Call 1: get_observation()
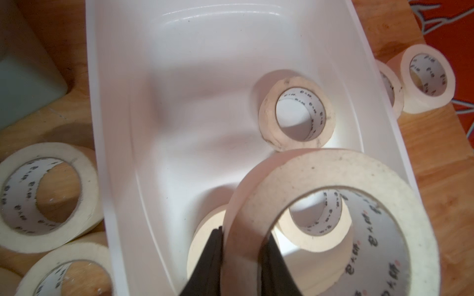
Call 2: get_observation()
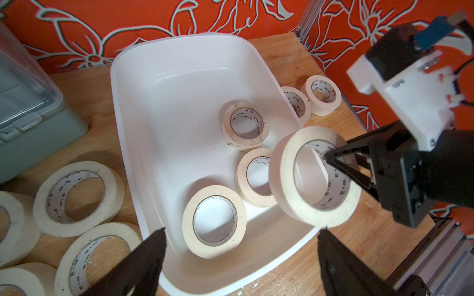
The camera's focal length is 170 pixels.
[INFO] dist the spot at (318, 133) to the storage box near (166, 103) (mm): 351
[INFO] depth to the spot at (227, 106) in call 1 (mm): 269
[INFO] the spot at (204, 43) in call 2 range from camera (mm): 415
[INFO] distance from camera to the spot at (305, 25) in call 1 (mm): 296
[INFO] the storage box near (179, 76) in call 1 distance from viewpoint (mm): 265
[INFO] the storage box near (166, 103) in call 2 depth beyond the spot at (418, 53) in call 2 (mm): 283
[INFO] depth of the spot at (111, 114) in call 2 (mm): 376
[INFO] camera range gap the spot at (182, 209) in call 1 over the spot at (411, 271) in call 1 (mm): 155
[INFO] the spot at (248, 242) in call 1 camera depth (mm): 73
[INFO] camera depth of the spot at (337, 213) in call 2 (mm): 207
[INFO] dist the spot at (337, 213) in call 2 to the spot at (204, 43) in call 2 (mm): 432
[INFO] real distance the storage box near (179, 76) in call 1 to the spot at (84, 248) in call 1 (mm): 238
